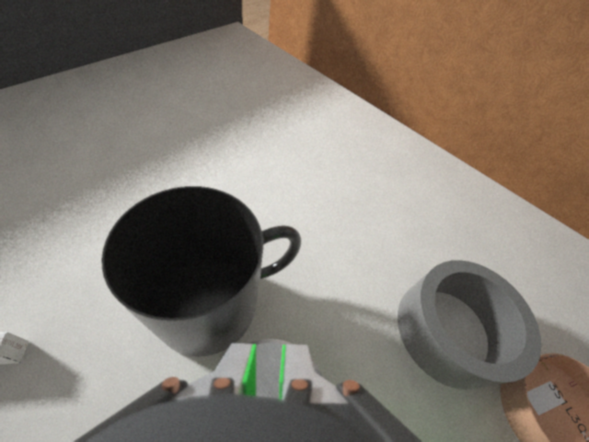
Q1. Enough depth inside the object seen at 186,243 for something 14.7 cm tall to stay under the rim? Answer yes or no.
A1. no

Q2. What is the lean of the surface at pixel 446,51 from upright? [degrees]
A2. 0 deg

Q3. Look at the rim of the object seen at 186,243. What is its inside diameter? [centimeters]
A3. 9.3 cm

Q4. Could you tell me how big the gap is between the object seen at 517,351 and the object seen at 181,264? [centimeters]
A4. 10.8 cm

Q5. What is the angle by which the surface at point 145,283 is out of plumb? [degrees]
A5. 2 deg

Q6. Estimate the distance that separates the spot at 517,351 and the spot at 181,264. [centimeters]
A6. 29.6 cm

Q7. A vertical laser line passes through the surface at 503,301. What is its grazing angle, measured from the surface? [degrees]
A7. 0 deg

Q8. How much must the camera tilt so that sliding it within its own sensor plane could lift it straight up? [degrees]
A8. 54 deg

